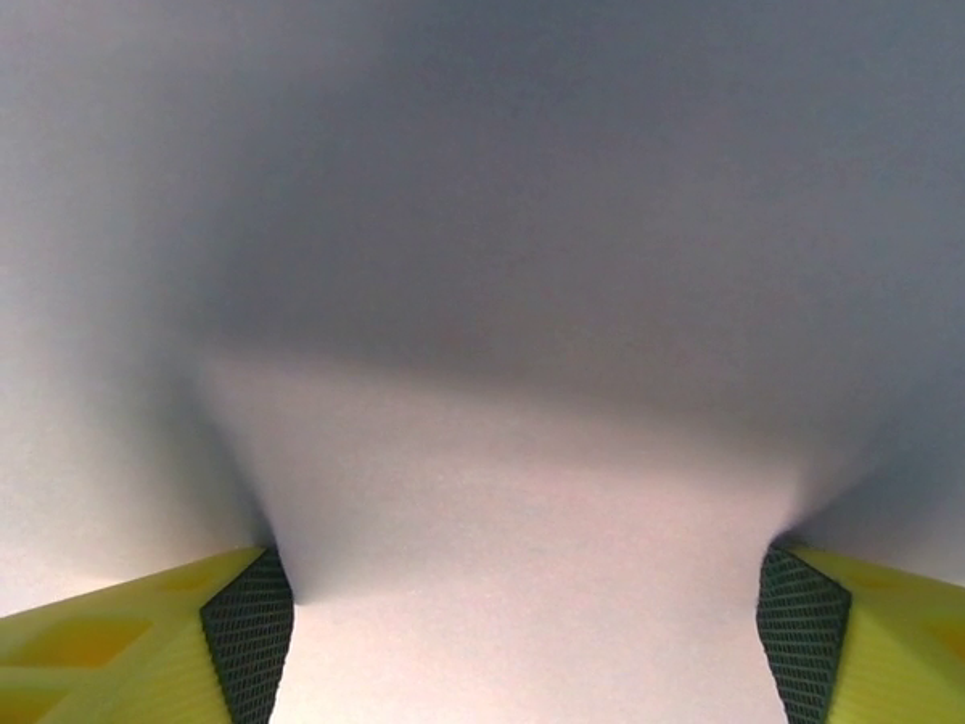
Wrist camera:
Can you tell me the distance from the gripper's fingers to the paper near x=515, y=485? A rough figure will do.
About 2 centimetres.

